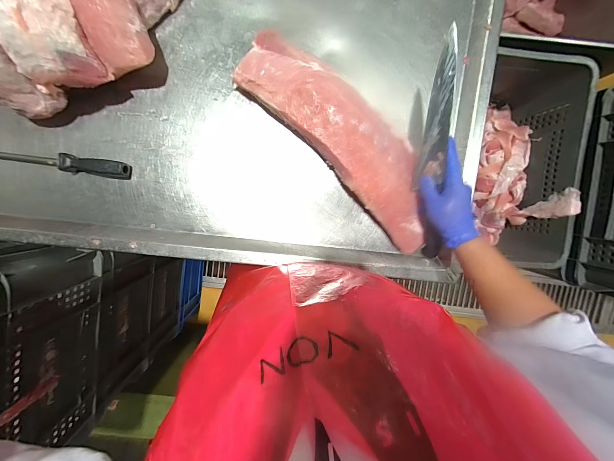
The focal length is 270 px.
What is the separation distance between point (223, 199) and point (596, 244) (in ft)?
2.957

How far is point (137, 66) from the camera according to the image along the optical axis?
18.49 inches

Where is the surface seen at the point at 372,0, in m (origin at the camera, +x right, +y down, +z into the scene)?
(0.128, -0.449, 0.520)

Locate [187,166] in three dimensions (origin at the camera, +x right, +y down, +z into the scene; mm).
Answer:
(-247, -132, 549)

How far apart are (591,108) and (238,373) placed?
945mm

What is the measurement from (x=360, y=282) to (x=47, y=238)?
0.618m

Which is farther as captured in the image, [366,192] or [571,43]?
[571,43]

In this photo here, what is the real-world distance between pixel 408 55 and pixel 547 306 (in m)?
0.496

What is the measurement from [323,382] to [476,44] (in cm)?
65.0

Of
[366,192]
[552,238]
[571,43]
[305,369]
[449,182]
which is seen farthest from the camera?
[571,43]

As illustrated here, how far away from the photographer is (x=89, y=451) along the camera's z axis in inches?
13.10

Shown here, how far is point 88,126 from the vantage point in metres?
0.543

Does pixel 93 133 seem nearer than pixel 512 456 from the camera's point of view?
No

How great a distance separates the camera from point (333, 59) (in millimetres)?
532

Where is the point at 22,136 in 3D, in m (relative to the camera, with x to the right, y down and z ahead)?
(-0.583, -0.191, 0.544)

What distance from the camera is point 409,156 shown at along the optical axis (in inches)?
19.30

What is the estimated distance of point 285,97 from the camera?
0.473 metres

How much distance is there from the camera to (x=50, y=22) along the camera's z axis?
40.7 cm

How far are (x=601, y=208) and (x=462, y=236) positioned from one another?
1.683 ft

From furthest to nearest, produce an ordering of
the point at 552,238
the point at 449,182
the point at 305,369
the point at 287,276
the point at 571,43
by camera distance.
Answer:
the point at 571,43, the point at 552,238, the point at 449,182, the point at 287,276, the point at 305,369

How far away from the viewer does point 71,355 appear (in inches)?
23.50

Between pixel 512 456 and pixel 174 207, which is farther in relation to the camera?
pixel 174 207

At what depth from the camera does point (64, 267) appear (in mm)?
555
